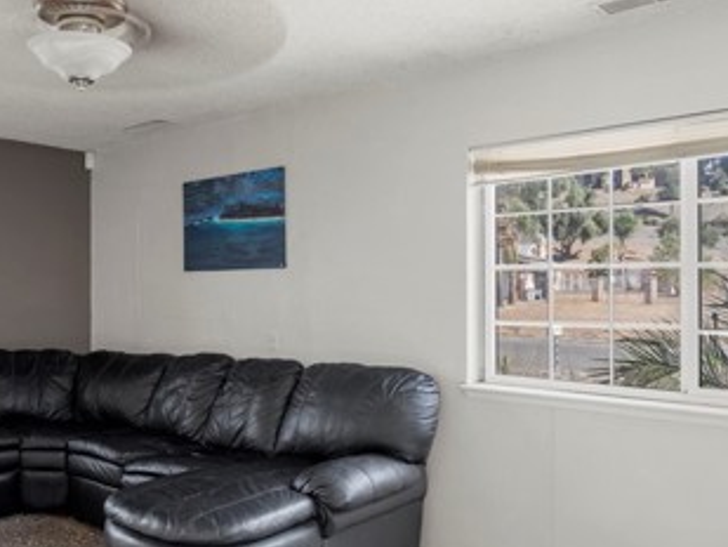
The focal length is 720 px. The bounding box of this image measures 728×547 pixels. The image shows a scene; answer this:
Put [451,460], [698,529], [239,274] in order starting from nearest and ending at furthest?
[698,529]
[451,460]
[239,274]

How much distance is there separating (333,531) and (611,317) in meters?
1.59

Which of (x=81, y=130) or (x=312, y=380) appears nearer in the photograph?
(x=312, y=380)

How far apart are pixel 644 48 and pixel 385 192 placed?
136 cm

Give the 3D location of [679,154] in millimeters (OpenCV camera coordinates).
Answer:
(1240, -485, 3269)

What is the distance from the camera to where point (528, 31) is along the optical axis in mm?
3366

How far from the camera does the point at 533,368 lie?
376 centimetres

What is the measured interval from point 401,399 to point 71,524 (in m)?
2.09

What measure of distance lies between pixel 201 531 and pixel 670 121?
8.17ft

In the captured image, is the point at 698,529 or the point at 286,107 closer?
the point at 698,529

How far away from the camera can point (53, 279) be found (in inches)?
211

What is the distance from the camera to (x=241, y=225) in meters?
4.67

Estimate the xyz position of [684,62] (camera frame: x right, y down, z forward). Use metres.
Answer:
(1.25, -0.85, 3.24)

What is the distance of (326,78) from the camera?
3.93 m

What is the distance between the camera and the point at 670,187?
343 cm

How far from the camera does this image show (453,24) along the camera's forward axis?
322cm

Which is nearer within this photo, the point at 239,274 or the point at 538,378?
the point at 538,378

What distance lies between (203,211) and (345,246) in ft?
4.03

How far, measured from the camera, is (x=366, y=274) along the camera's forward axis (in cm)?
411

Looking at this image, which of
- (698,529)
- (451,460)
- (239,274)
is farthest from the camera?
(239,274)

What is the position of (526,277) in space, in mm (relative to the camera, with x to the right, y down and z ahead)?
(758, 17, 3788)

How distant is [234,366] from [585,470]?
1956mm

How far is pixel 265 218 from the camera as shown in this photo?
455cm
